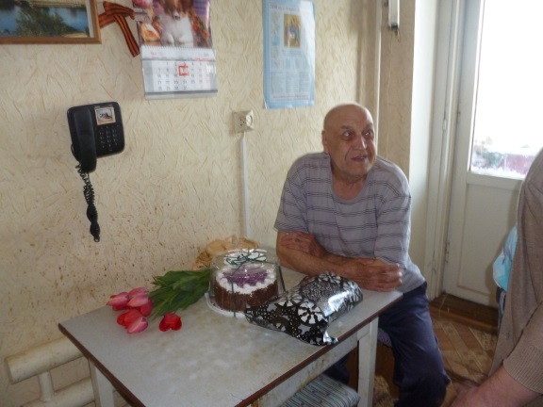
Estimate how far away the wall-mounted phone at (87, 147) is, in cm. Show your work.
Edge pixels: (81, 105), (97, 242)
Real span parallel to the image plane ≈ 42.3 cm
Span in pixels = sqrt((97 - 81)^2 + (242 - 105)^2) = 138 px
Focal length ≈ 440 px
Distance = focal length * real span / span in pixels = 440 * 42.3 / 138 = 134.9 cm
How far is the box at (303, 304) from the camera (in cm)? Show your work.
Edge pixels: (247, 307), (353, 307)
Real span parallel to the image plane ≈ 33.3 cm
Span in pixels = 353 - 247 = 106 px
Distance = focal length * real span / span in pixels = 440 * 33.3 / 106 = 138.2 cm
